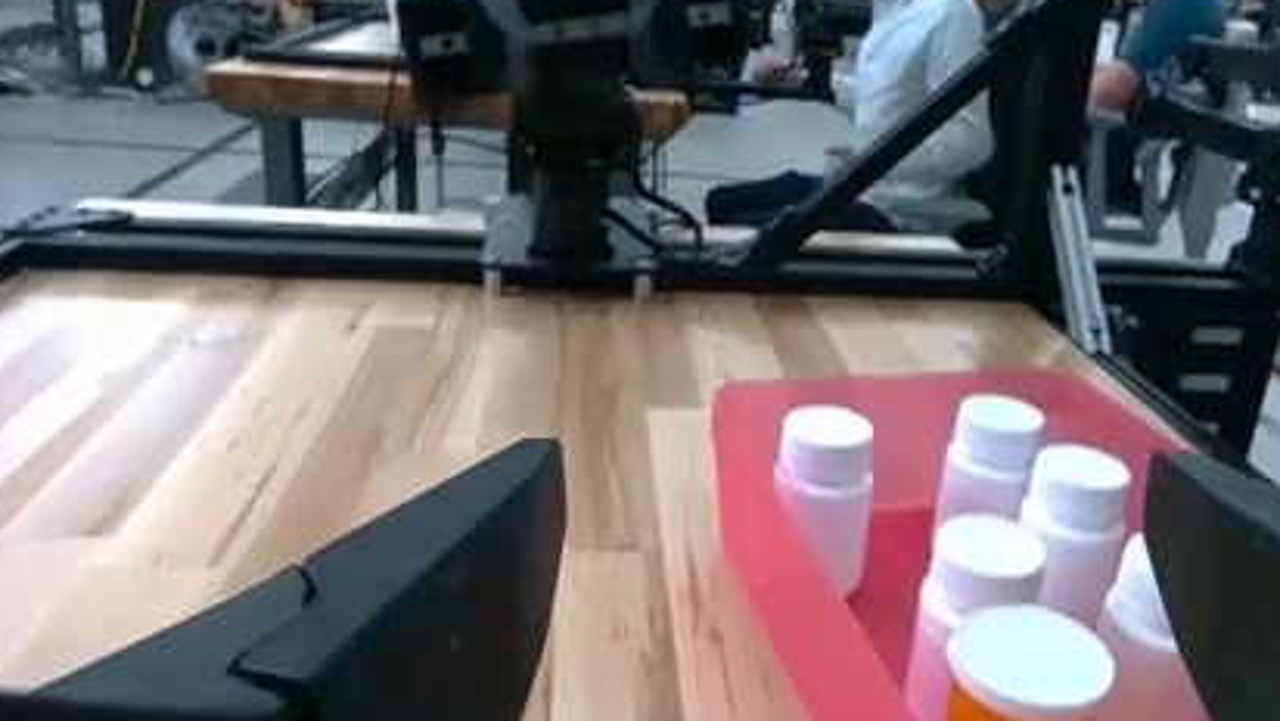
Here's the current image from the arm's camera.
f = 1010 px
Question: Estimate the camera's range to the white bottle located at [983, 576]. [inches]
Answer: 12.7

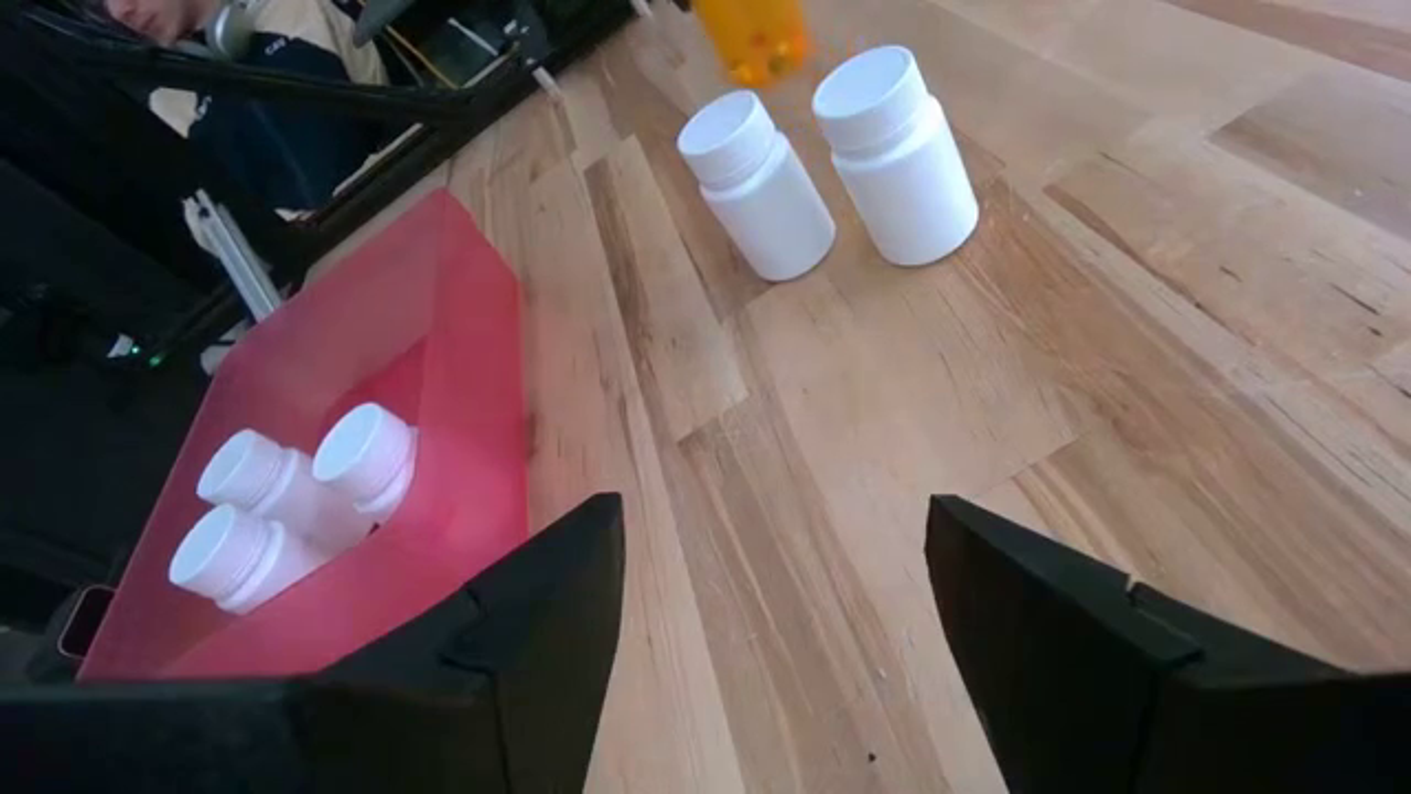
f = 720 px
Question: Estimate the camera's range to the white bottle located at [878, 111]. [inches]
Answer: 8.8

